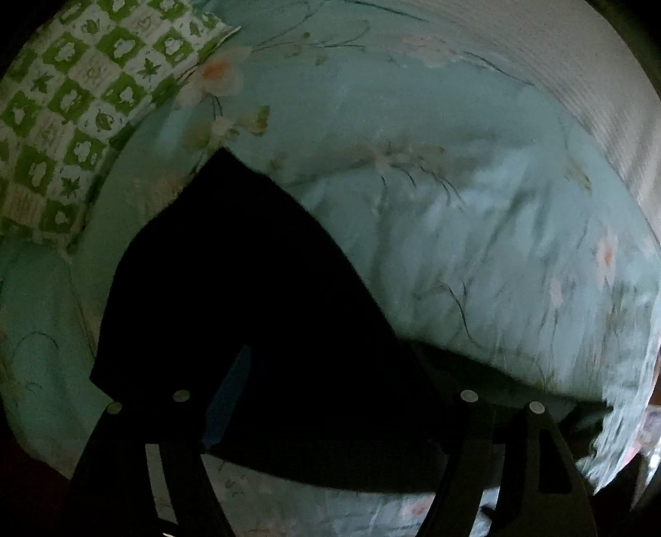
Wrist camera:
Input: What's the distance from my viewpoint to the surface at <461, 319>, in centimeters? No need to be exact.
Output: 21 centimeters
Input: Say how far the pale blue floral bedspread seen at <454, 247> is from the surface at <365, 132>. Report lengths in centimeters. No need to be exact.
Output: 13 centimeters
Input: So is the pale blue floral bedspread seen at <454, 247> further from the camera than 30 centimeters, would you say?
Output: No
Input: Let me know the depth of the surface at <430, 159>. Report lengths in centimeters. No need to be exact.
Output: 22 centimeters
